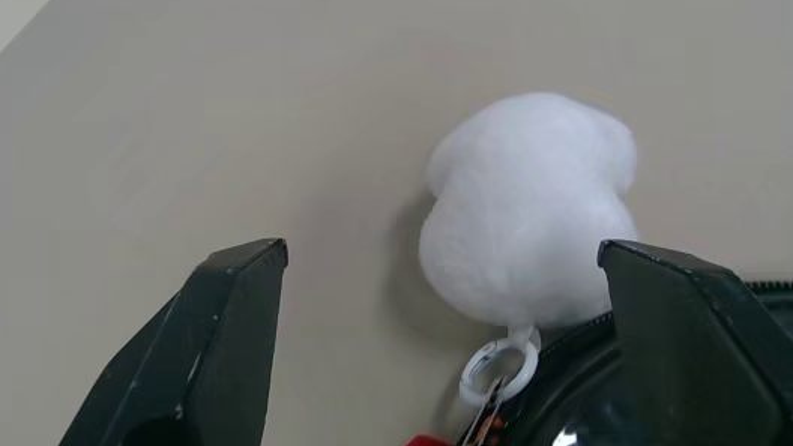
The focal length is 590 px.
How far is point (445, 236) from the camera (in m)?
0.151
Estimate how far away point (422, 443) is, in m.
0.147
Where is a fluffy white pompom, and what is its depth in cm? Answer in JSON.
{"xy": [530, 207], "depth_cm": 14.0}
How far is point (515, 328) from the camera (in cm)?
14.8
